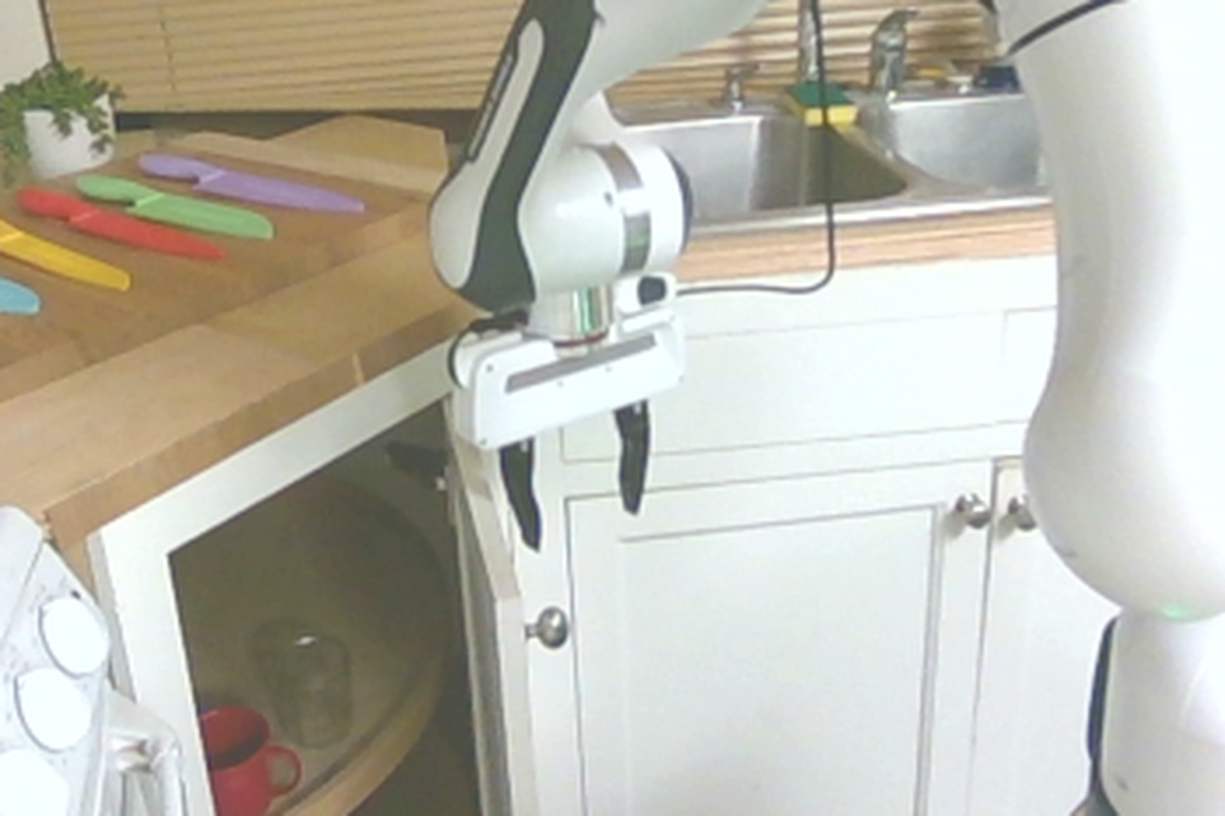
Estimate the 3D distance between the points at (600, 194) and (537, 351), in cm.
17.1
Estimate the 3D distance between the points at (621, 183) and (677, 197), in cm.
4.1
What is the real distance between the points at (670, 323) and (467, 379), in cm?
17.6
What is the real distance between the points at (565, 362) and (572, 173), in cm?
19.2
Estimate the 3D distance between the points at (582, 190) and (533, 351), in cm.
17.1
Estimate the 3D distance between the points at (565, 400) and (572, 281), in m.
0.167
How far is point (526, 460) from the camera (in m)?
1.054
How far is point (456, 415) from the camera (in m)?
1.032
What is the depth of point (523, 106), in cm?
81.1
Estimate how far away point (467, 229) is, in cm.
88.0
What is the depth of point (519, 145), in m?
0.823
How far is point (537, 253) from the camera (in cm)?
88.5
